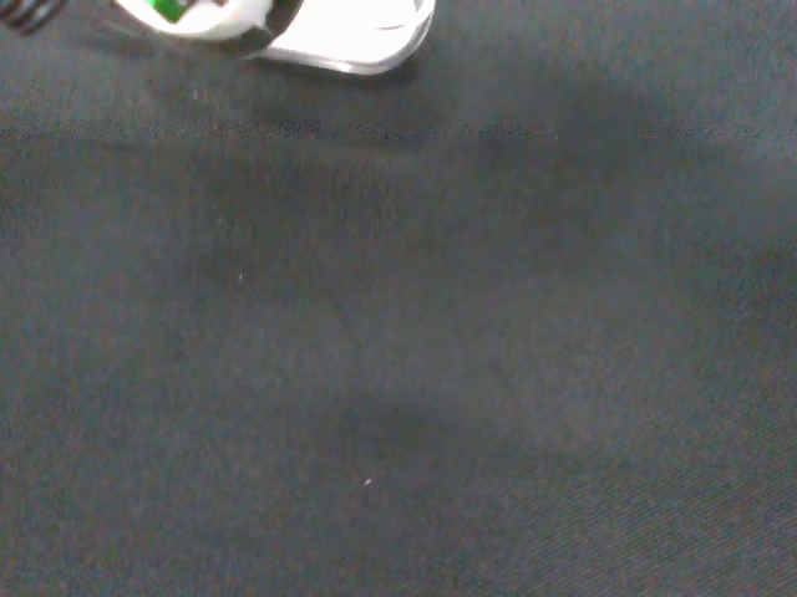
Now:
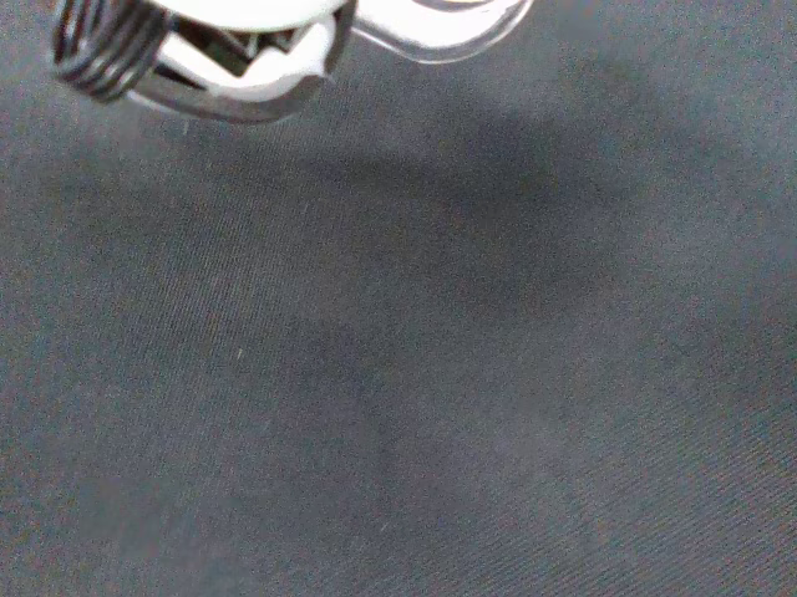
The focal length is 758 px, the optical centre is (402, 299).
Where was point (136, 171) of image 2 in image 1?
[157, 121]
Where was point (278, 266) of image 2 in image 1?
[276, 201]
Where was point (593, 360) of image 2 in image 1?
[540, 278]
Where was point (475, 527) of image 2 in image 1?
[432, 413]
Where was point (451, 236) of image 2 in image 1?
[424, 175]
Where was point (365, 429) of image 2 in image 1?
[345, 335]
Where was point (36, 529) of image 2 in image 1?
[82, 410]
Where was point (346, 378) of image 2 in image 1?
[331, 294]
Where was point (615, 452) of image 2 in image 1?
[553, 354]
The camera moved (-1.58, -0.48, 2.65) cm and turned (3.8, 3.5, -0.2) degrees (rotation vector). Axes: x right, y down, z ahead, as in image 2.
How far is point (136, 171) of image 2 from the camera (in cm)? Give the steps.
Match in image 1: (157, 121)
Lens distortion: small
Without the rotation = (157, 121) rotated by (-3.8, -3.5, 0.2) degrees = (109, 169)
Disparity in x = 109 − 136 = -27 px
Pixels from centre = 109 − 402 = -293 px
Depth = (focal length × move right − pixels from centre × move ahead) / disparity = (758 × (-1.58) − (-293) × 2.65) / (-27) = (-1197.64 − (-776.45)) / (-27) = -421.19 / (-27) = 15.6 cm
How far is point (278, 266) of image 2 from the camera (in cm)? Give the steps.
Match in image 1: (276, 201)
Lens distortion: small
Without the rotation = (276, 201) rotated by (-3.8, -3.5, 0.2) degrees = (229, 250)
Disparity in x = 229 − 278 = -49 px
Pixels from centre = 229 − 402 = -173 px
Depth = (focal length × move right − pixels from centre × move ahead) / disparity = (758 × (-1.58) − (-173) × 2.65) / (-49) = (-1197.64 − (-458.45)) / (-49) = -739.19 / (-49) = 15.1 cm
